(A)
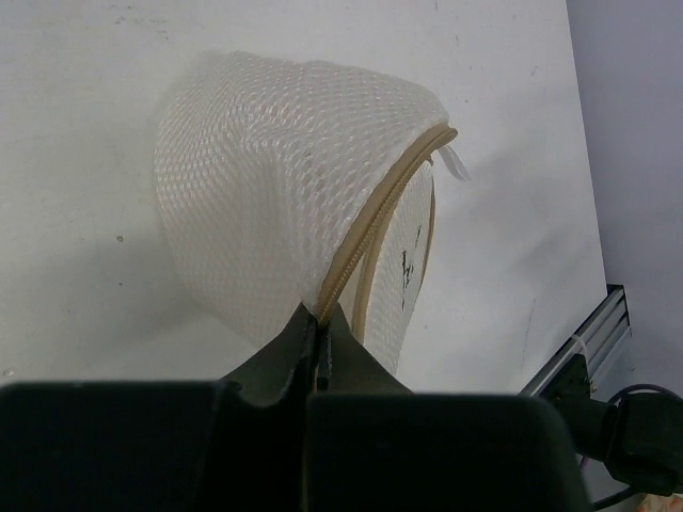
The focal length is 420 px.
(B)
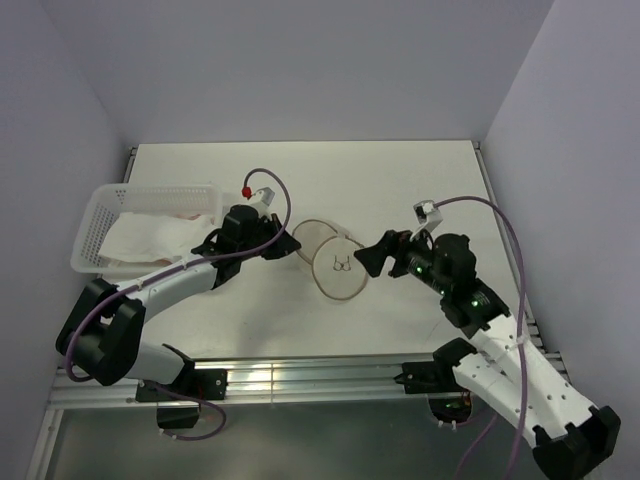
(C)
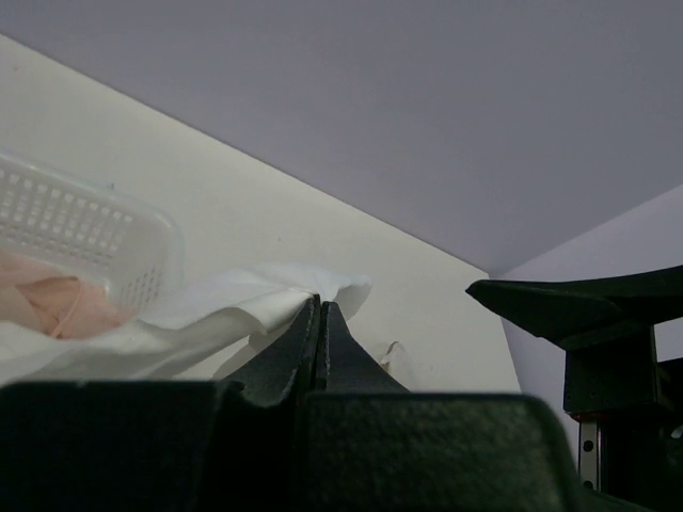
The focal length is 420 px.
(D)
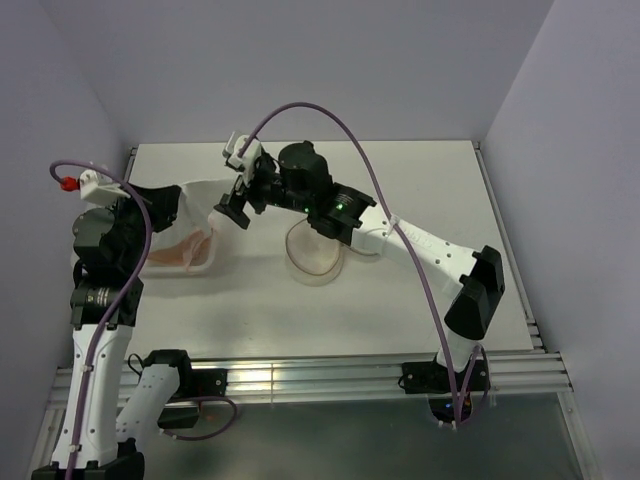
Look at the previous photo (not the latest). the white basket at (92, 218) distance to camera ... 396 mm
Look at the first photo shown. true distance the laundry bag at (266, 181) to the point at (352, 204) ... 41 mm
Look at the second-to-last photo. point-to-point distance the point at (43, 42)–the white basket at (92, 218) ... 294 mm
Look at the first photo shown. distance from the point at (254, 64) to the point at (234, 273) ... 120 mm
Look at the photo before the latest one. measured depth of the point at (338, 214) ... 776 mm
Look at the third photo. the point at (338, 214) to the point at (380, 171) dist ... 110 mm
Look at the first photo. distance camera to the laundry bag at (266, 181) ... 157 mm
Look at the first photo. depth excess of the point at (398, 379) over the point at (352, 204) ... 204 mm
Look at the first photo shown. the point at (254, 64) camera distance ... 229 mm
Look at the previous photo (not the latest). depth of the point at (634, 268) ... 840 mm
